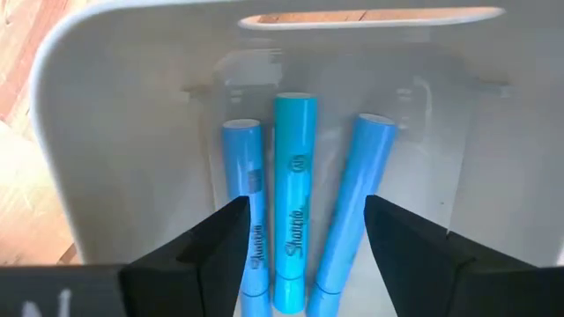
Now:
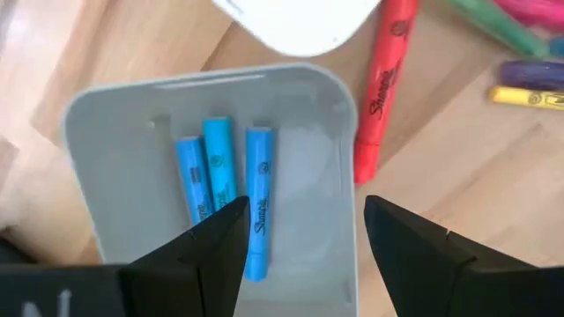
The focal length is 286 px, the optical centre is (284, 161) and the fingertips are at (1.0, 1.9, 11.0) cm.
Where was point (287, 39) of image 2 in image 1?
out of view
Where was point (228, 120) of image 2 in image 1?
[317, 101]
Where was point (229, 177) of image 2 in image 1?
[311, 188]
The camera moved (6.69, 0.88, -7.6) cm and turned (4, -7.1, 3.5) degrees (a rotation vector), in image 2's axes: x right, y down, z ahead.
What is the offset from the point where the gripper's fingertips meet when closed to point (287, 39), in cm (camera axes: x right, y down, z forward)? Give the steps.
Match in image 1: out of view, so can't triangulate
Depth by eye: about 11.1 cm
Right of the camera = (x - centre x) * depth / focal length = (287 - 284) * 11.1 / 286 = 0.1 cm
Down from the camera = (y - centre y) * depth / focal length = (39 - 161) * 11.1 / 286 = -4.7 cm
From the fingertips = (right, down, depth) - fingertips = (0.1, -4.7, 11.1) - (1.0, 1.9, 11.0) = (-0.9, -6.6, 0.1) cm
Between the fingers? no
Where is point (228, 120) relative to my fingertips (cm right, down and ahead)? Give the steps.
Match in image 1: (317, 101)
Lens distortion: small
With the camera's turn undone = (317, 101) rotated by (-4, 7.1, -3.5) degrees = (350, 118)
Disparity in x = 350 - 228 = 122 px
Pixels from centre = 350 - 284 = 66 px
Depth = (focal length * move right - pixels from centre * move ahead) / disparity = (286 * 6.69 - 66 * (-7.6)) / 122 = (1913.34 - (-501.6)) / 122 = 2414.94 / 122 = 19.8 cm
Right of the camera = (x - centre x) * depth / focal length = (228 - 284) * 19.8 / 286 = -3.9 cm
Down from the camera = (y - centre y) * depth / focal length = (120 - 161) * 19.8 / 286 = -2.8 cm
From the fingertips = (right, down, depth) - fingertips = (-3.9, -2.8, 19.8) - (1.0, 1.9, 11.0) = (-4.9, -4.7, 8.8) cm
Between the fingers? no
